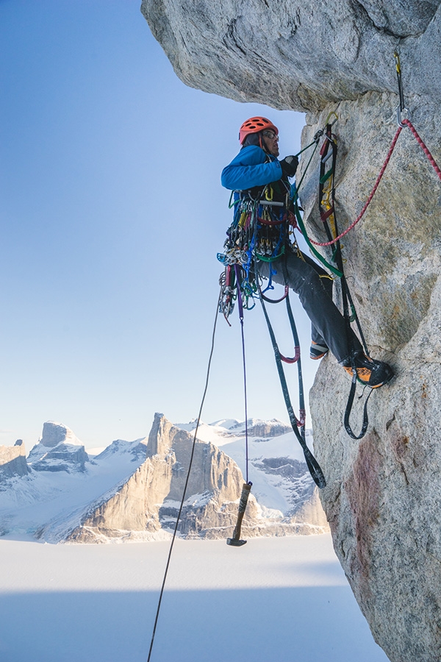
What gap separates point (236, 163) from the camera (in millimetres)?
3230

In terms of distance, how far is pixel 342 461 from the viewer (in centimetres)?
360

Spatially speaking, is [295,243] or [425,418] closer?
[425,418]

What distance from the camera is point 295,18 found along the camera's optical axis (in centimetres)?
275

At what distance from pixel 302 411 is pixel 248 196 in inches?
75.6

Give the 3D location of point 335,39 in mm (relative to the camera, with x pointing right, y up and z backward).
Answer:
(777, 1970, -2627)

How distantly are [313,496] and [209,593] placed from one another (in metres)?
39.0

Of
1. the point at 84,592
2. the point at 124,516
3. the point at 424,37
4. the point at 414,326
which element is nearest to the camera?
the point at 424,37

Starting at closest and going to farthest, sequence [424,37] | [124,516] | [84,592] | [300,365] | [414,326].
[424,37] < [414,326] < [300,365] < [84,592] < [124,516]

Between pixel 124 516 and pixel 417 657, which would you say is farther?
pixel 124 516

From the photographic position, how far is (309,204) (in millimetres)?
3633

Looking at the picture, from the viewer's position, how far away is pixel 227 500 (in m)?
59.6

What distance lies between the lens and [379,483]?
2754 millimetres

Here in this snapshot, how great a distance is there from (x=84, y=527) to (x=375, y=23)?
60.6 meters

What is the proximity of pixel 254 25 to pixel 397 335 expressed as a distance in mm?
2683

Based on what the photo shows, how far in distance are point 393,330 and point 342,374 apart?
1008 millimetres

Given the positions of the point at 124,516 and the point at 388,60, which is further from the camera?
the point at 124,516

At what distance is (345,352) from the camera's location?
2713 mm

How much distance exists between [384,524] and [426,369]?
44.1 inches

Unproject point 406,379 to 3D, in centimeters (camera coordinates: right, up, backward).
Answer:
(124, -32, -259)

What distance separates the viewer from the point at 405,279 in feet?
9.17

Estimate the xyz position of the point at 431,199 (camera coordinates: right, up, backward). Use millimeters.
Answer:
(1324, 825, -2443)

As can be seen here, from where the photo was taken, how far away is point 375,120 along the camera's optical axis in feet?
9.12
